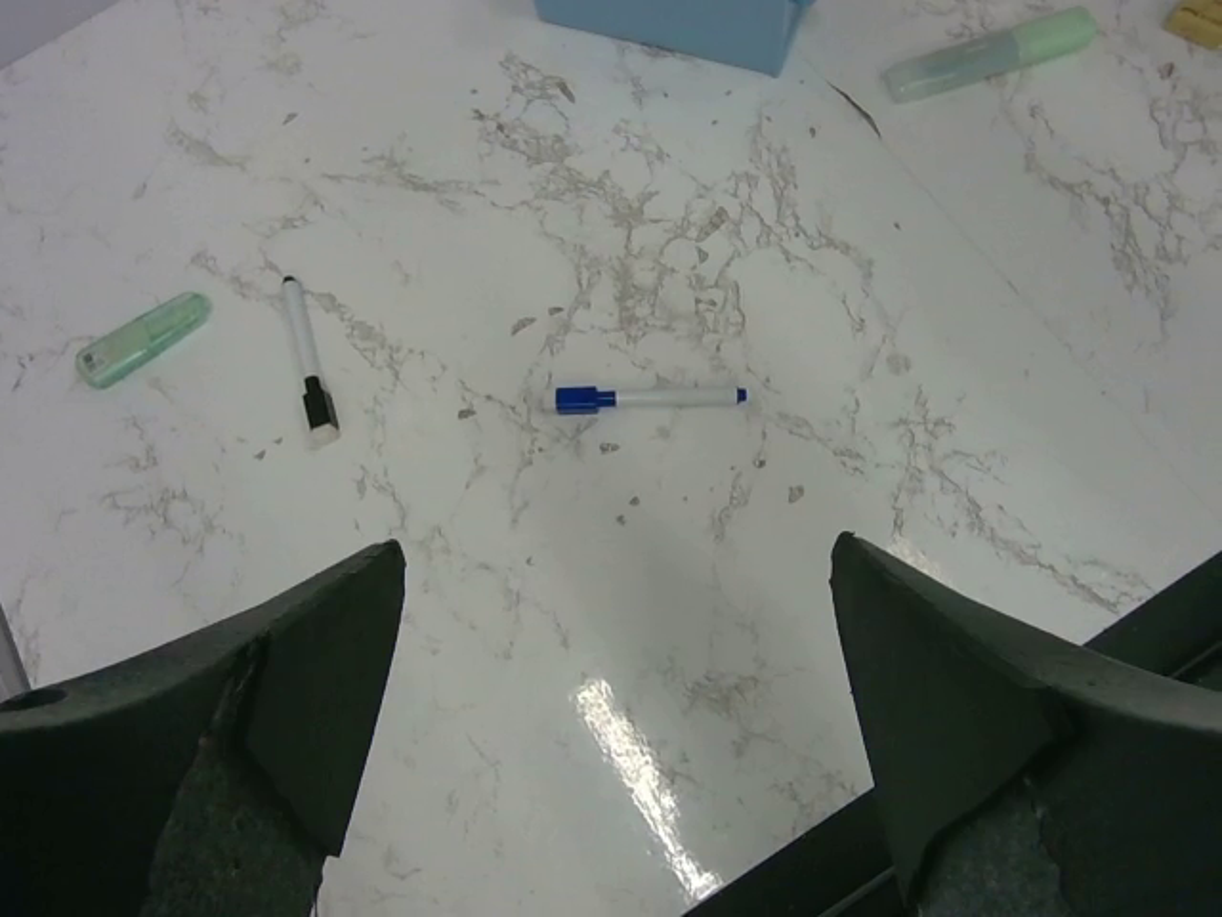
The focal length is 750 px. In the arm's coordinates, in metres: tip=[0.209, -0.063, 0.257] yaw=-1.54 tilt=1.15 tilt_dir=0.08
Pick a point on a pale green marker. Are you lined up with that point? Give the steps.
Pale green marker: at (163, 325)
Going straight down, the gripper lands at: (678, 625)
Gap right in the picture ≈ -0.309 m
Gap up in the picture ≈ 0.182 m
Picture right, in the arm's axes = (cos(yaw), sin(yaw)) = (cos(-1.54), sin(-1.54)) = (0.031, -1.000)
Picture up, in the arm's axes = (-sin(yaw), cos(yaw)) = (1.000, 0.031)
Move = gap right * picture right + gap up * picture up = -0.309 * (0.031, -1.000) + 0.182 * (1.000, 0.031) = (0.172, 0.315) m
Target = tip + move = (0.209, -0.063) + (0.172, 0.315) = (0.381, 0.252) m
Length of the move = sqrt(0.172^2 + 0.315^2) = 0.359 m
Lined up (within 0.02 m)? 0.359 >= 0.02, so no
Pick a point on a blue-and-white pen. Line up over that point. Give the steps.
Blue-and-white pen: at (579, 400)
Going straight down, the gripper lands at: (678, 625)
Gap right in the picture ≈ -0.050 m
Gap up in the picture ≈ 0.122 m
Picture right, in the arm's axes = (cos(yaw), sin(yaw)) = (cos(-1.54), sin(-1.54)) = (0.031, -1.000)
Picture up, in the arm's axes = (-sin(yaw), cos(yaw)) = (1.000, 0.031)
Move = gap right * picture right + gap up * picture up = -0.050 * (0.031, -1.000) + 0.122 * (1.000, 0.031) = (0.120, 0.054) m
Target = tip + move = (0.209, -0.063) + (0.120, 0.054) = (0.329, -0.009) m
Length of the move = sqrt(0.120^2 + 0.054^2) = 0.132 m
Already lined up (within 0.02 m)? 0.132 >= 0.02, so no
